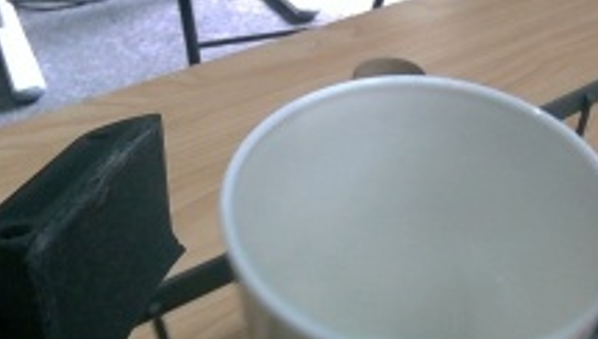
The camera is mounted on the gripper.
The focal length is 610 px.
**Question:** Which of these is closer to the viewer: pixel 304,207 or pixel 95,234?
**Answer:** Pixel 95,234.

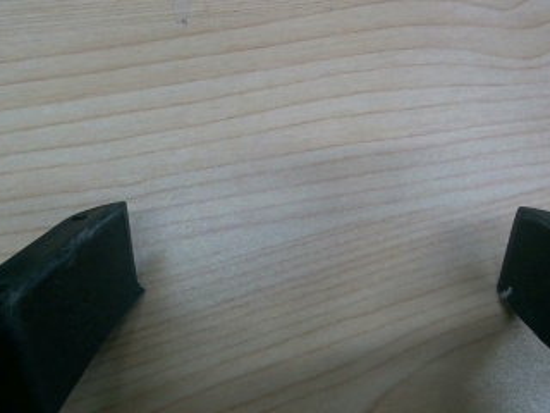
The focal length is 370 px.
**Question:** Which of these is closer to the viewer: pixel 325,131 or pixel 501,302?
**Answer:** Pixel 501,302.

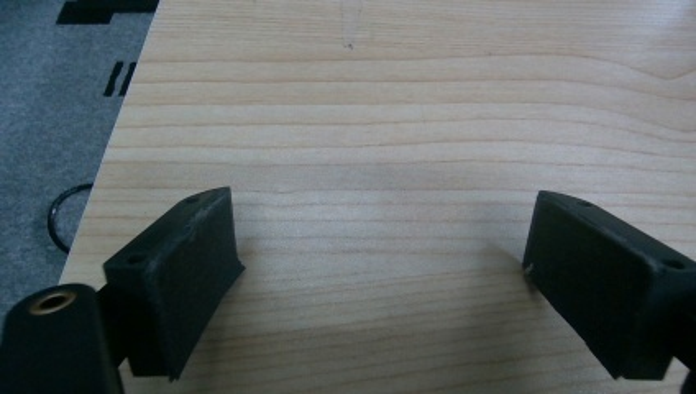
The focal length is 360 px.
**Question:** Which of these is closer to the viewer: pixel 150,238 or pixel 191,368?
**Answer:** Pixel 150,238.

